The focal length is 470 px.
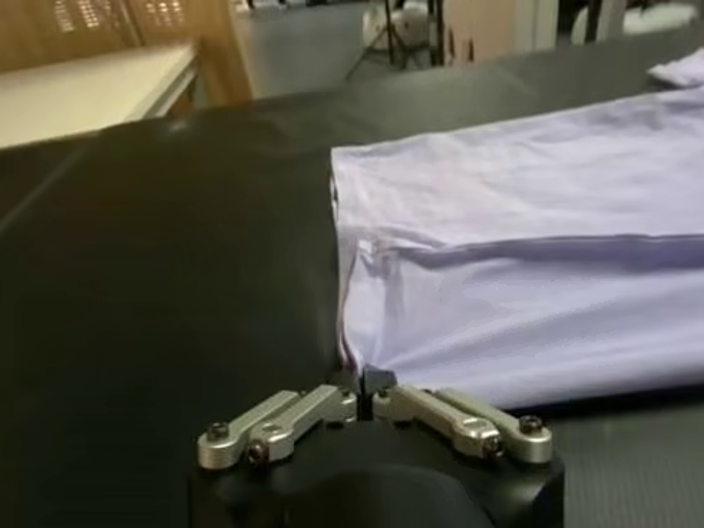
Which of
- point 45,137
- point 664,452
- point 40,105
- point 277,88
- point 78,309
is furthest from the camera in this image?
point 277,88

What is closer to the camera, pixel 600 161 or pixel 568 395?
pixel 568 395

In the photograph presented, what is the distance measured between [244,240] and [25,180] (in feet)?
1.098

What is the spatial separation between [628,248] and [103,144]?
0.560m

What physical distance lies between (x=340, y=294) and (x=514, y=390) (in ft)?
0.348

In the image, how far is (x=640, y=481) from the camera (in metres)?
0.178

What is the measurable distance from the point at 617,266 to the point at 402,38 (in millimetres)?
3414

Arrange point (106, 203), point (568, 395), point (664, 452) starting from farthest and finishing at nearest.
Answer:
point (106, 203) → point (568, 395) → point (664, 452)

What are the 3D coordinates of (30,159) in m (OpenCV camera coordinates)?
(-0.394, -0.127, 0.563)

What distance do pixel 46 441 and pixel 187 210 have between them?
0.216 meters

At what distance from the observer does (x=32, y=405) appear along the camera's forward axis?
251 millimetres

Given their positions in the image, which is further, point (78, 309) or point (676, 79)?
point (676, 79)

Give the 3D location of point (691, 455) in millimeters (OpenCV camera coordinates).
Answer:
(130, 73, 182)

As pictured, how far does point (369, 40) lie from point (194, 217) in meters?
3.564

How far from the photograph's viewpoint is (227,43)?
1.008m

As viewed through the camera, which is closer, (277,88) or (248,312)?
(248,312)

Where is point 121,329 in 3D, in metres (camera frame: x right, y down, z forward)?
(-0.145, 0.041, 0.291)

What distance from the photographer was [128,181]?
0.463m

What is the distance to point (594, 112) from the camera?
0.397 m

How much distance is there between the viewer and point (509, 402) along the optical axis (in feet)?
0.764

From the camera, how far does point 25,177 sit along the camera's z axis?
0.519 m

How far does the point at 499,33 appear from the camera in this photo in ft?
4.262

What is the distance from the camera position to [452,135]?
40.9 cm
